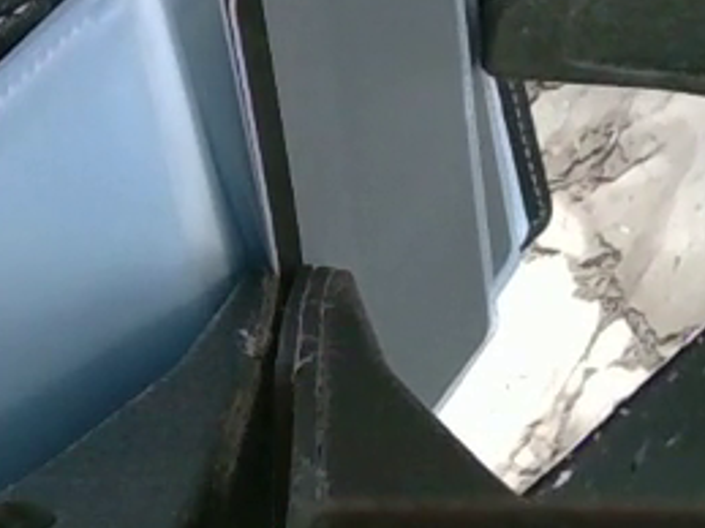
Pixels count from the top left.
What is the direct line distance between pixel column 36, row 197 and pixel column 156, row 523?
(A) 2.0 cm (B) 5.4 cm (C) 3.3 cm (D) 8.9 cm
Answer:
(B)
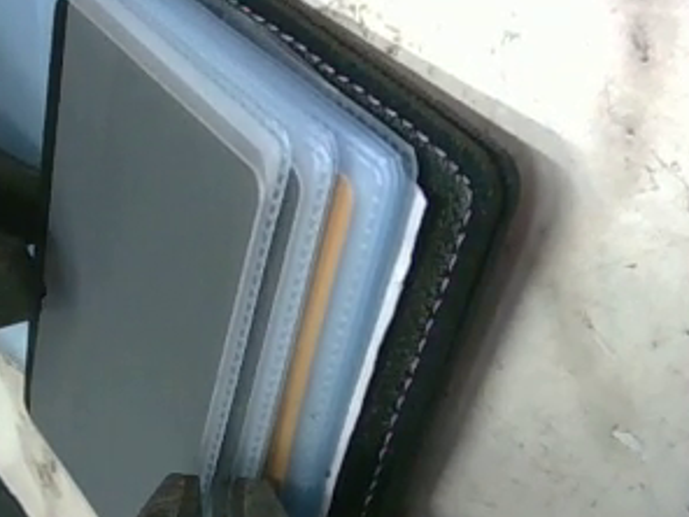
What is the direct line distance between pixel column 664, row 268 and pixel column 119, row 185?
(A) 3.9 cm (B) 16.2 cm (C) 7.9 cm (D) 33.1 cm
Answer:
(C)
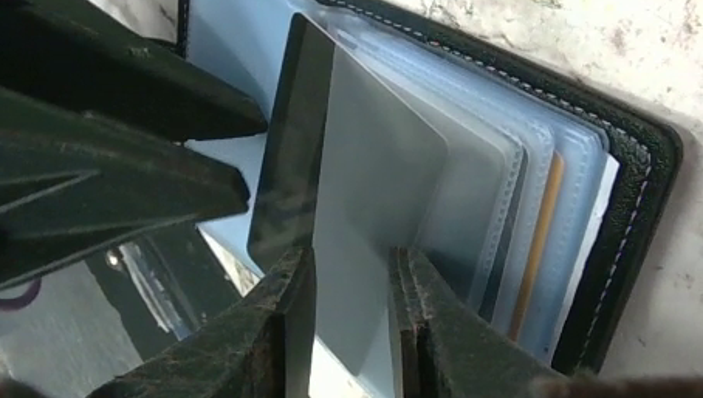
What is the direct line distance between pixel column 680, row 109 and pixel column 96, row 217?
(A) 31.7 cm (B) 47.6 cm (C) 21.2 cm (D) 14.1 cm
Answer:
(D)
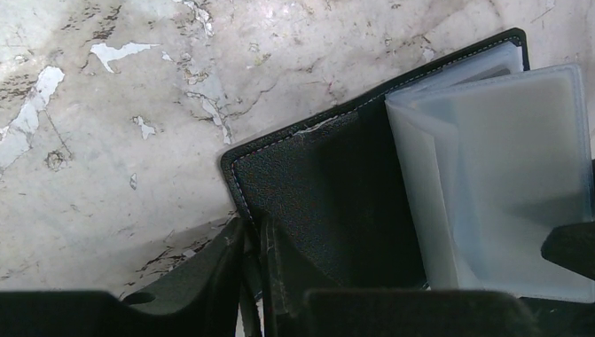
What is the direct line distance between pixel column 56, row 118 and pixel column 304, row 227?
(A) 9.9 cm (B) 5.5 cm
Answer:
(A)
